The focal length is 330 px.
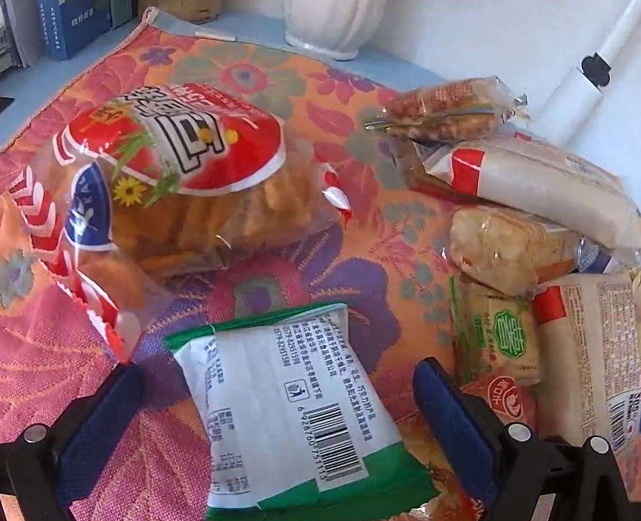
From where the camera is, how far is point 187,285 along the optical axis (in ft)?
0.403

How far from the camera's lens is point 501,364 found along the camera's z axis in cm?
12.7

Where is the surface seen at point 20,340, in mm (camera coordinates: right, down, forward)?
(-116, 31, 88)

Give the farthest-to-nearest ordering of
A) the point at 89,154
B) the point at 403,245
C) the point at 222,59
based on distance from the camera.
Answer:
the point at 222,59 → the point at 403,245 → the point at 89,154

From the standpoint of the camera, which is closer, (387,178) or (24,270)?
(24,270)

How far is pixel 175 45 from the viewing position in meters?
0.209

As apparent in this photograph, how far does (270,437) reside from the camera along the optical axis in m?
0.083

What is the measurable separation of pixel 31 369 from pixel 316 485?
110 mm

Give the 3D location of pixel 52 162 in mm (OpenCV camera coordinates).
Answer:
(-78, -30, 72)

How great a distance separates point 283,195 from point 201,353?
59mm

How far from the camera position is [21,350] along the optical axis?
0.285ft

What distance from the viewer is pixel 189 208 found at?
0.297 feet

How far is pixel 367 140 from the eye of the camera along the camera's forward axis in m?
0.204

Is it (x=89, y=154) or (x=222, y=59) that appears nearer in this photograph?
(x=89, y=154)

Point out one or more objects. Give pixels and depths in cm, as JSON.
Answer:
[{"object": "red label", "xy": [180, 173], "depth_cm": 8.5}, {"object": "green-and-white packet", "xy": [278, 411], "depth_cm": 8.8}]

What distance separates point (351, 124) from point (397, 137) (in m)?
0.031

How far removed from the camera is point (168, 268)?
0.095m
